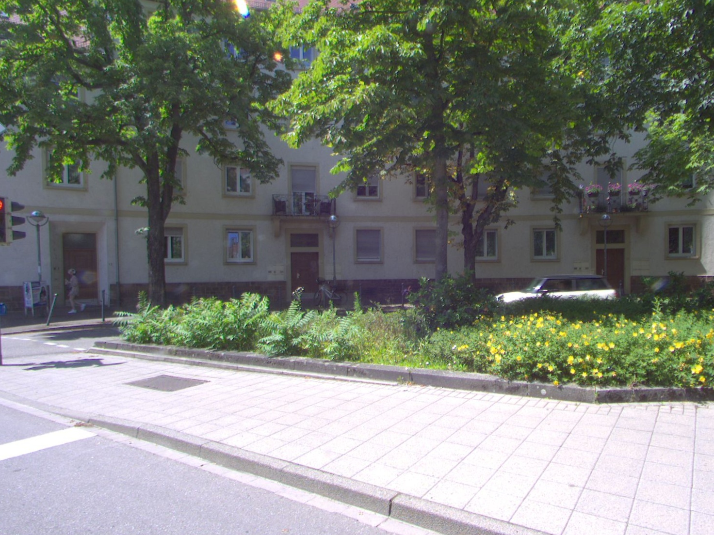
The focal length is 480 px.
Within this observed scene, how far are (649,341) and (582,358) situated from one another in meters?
0.80

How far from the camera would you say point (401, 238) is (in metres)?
24.1

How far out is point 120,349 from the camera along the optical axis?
10075 mm

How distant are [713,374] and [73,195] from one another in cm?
2283

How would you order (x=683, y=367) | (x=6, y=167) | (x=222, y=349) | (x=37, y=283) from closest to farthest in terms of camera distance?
(x=683, y=367), (x=222, y=349), (x=37, y=283), (x=6, y=167)

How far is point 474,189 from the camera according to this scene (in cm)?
2010

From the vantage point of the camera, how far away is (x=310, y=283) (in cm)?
2397

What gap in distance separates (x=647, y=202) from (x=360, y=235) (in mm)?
14065

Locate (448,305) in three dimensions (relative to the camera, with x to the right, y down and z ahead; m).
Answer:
(1.51, 0.59, 7.67)

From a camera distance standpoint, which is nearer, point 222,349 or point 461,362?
point 461,362

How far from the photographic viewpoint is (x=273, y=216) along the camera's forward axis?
74.0ft

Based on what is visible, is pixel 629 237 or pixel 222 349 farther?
pixel 629 237

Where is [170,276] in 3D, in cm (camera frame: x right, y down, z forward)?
(-831, 43, 2226)

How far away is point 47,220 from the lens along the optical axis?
20.6 metres

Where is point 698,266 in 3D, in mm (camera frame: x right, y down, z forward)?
(16230, -51, 21324)

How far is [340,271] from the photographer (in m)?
23.9

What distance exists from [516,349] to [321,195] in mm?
19325

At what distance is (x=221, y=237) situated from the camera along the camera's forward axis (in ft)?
75.2

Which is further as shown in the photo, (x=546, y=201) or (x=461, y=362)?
(x=546, y=201)

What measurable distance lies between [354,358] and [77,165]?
19425 mm

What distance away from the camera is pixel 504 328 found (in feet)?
19.8

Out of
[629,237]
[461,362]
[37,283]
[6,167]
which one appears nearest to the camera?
[461,362]

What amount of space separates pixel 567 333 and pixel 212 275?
772 inches
